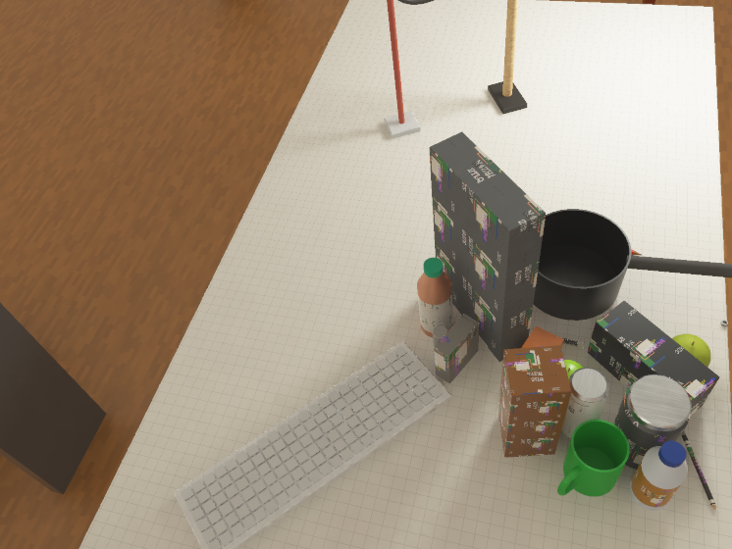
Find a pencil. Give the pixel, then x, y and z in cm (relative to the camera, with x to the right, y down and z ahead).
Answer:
[699, 471], at (47.3, 27.9, 95.8)

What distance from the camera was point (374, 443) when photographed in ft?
3.387

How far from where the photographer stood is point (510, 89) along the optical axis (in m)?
1.471

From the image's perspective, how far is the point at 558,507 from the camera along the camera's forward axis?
0.957 metres

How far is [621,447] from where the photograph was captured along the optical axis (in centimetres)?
93.0

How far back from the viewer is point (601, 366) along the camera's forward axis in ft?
3.549

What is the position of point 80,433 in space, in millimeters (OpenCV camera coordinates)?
(-824, 461, 1951)

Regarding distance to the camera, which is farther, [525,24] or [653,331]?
[525,24]

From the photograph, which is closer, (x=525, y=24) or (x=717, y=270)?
(x=717, y=270)

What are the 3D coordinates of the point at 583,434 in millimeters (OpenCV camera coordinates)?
(310, 229, 961)

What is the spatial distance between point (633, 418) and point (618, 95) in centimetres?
83.8

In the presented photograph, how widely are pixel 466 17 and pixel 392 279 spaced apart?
2.755 feet

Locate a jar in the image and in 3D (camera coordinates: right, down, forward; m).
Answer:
(653, 415), at (0.371, 0.182, 0.872)

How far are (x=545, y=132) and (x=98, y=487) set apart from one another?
153.5 cm

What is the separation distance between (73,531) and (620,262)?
5.233 feet

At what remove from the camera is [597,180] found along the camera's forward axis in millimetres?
1323

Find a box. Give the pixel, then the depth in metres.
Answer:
(456, 348), 1.034 metres

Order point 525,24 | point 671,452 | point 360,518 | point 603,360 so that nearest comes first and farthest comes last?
1. point 671,452
2. point 360,518
3. point 603,360
4. point 525,24

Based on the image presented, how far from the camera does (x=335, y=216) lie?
134.9cm

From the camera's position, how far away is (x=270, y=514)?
984 mm

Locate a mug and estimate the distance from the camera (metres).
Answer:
(597,453), 0.993 metres
